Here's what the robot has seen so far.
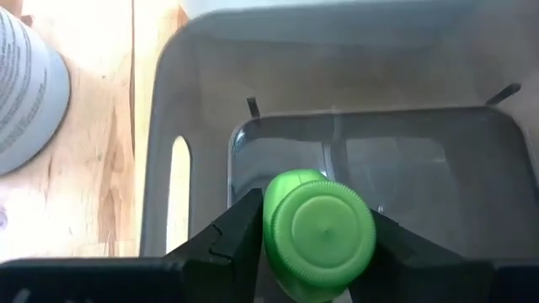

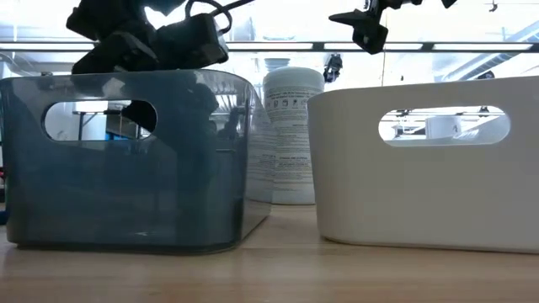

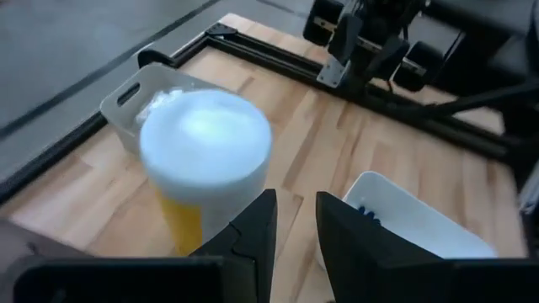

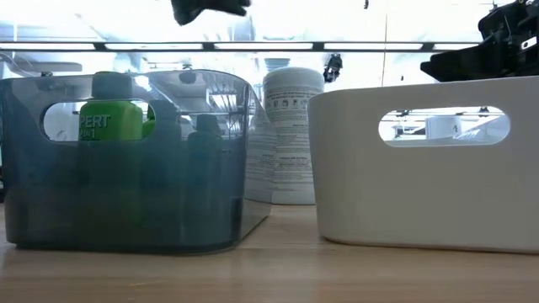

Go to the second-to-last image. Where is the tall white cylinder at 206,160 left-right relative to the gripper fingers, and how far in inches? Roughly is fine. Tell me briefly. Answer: 2 in left, roughly.
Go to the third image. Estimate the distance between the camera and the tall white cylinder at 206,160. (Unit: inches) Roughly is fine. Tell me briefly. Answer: Roughly 8 in.
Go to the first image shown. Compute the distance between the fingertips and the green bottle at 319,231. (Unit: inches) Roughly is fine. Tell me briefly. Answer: Roughly 2 in.
